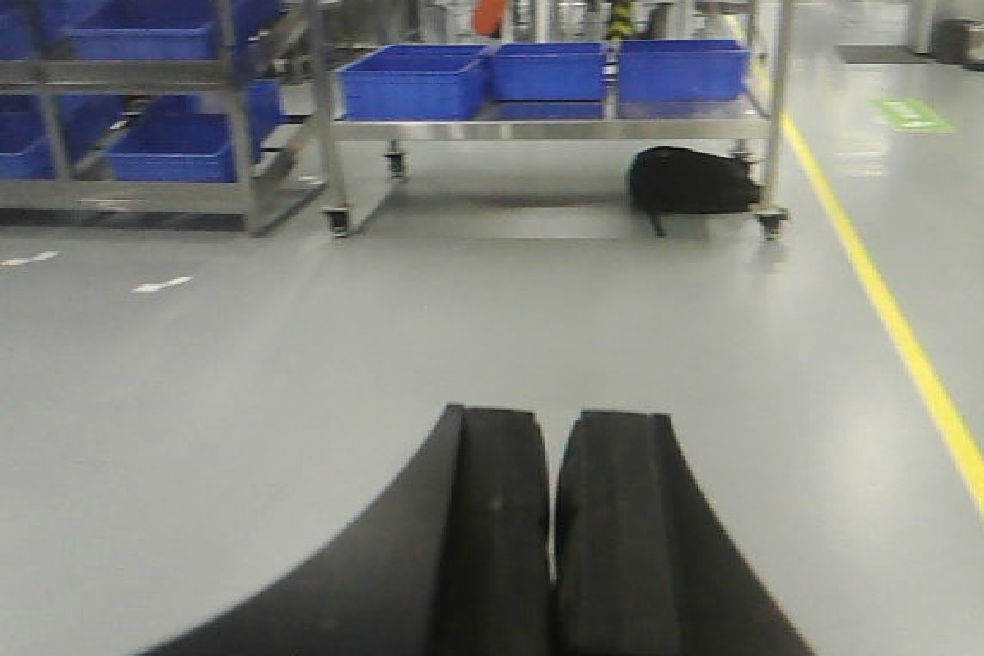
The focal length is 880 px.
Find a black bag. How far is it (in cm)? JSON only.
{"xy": [688, 183], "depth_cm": 300.3}
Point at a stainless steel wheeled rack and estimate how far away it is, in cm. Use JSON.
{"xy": [553, 131], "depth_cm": 269.2}
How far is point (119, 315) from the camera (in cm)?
237.2
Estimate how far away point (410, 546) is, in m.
0.084
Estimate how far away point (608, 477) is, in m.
0.097
